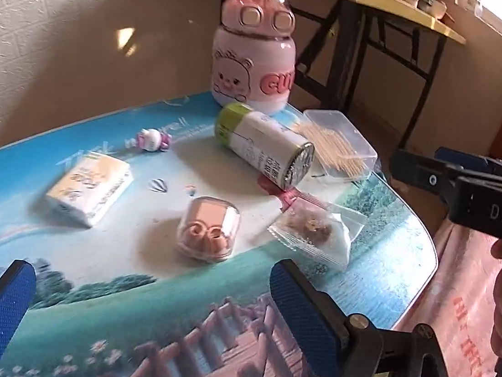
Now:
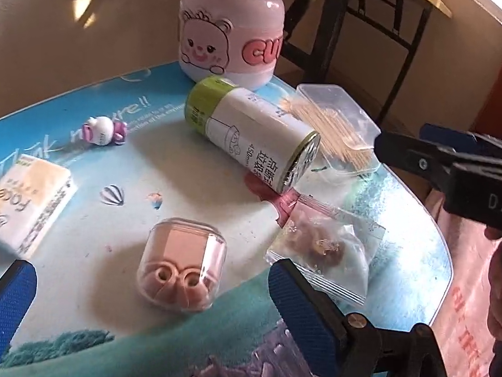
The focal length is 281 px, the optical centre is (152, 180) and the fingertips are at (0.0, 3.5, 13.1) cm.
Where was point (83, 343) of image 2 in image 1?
[132, 284]
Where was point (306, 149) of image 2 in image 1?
[301, 154]
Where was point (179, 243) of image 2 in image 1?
[207, 210]
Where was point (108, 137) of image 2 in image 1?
[156, 144]
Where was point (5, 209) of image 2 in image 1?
[79, 187]
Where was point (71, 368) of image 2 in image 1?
[120, 302]
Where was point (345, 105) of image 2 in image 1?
[343, 126]
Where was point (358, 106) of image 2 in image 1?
[354, 126]
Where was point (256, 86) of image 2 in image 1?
[272, 112]
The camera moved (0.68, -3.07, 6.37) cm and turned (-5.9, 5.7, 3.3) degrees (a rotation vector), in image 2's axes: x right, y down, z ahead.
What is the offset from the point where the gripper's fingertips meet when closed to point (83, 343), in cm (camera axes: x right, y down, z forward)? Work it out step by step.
Same point in image 1: (132, 284)
Lens distortion: too large to triangulate
Depth ≈ 12.3 cm
Right of the camera ≈ -3.5 cm
Down from the camera ≈ 8.4 cm
Offset = (right, down, depth) − fingertips = (-3.5, 8.4, 12.3) − (0.0, 3.5, 13.1) = (-3.5, 4.9, -0.8) cm
Between the fingers? no
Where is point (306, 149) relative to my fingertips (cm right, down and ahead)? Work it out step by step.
Same point in image 1: (301, 154)
Lens distortion: too large to triangulate
Depth ≈ 14.9 cm
Right of the camera ≈ 9.2 cm
Down from the camera ≈ -1.8 cm
Offset = (right, down, depth) − fingertips = (9.2, -1.8, 14.9) − (0.0, 3.5, 13.1) = (9.2, -5.3, 1.8) cm
Between the fingers? no
